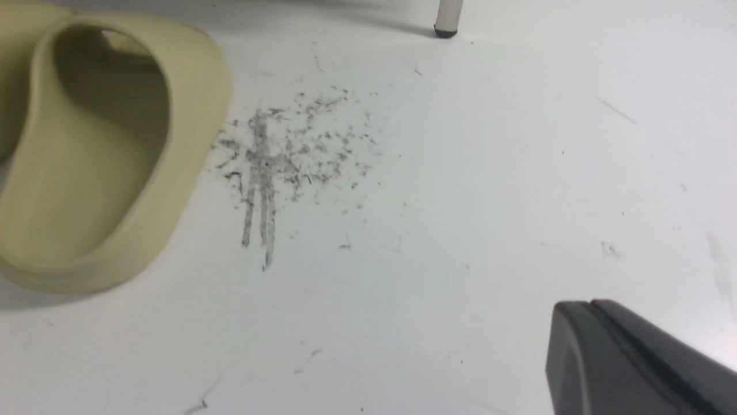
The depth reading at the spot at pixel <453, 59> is 45.6cm.
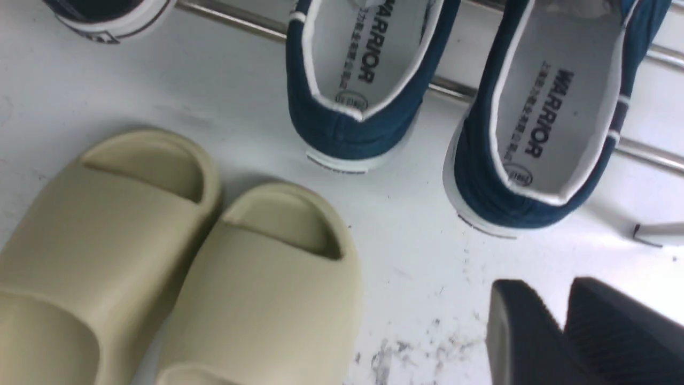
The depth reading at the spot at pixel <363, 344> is 32.7cm.
